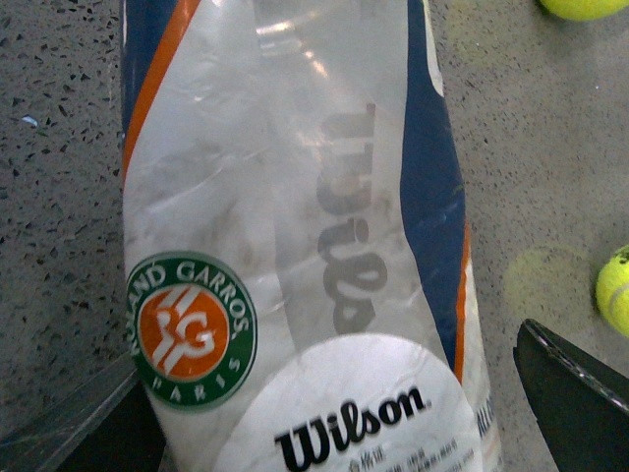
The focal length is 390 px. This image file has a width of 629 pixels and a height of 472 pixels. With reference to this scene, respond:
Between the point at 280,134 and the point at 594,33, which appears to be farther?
the point at 594,33

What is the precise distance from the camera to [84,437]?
0.062 meters

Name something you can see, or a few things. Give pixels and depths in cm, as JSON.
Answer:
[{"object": "can", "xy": [296, 226], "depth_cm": 7.3}]

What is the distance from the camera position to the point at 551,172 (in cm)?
24.2

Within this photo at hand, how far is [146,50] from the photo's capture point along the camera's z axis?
0.068m

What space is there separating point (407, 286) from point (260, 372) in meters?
0.034

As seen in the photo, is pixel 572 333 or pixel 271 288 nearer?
pixel 271 288

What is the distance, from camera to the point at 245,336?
6.9cm

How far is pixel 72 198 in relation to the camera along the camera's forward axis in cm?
10.9

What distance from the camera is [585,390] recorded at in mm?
77

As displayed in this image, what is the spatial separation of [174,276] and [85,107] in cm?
7.7

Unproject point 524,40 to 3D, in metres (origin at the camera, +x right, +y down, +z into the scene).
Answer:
(0.128, -0.123, 0.237)

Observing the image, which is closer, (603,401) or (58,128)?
(603,401)

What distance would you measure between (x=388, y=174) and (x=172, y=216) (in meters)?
0.043

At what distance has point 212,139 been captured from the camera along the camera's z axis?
0.069m

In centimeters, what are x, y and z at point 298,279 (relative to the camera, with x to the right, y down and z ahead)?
(-0.3, 0.7, 7.2)

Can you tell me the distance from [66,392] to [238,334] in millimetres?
70

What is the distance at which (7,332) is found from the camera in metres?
0.100
